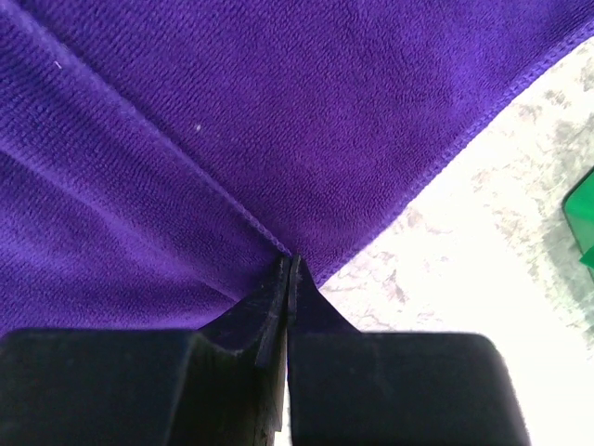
Between point (157, 264) and point (461, 382), what's the distance, in millimeters?

Roughly 126 mm.

Between point (277, 124) and point (228, 258), what's the distance, in millimeters?

Roughly 55 mm.

Between point (10, 279) and point (516, 122), what's the distance, in millimeters?

Roughly 216 mm.

How far from the camera would you say point (261, 94) is, in millimeters?

It's roughly 122 mm from the lens.

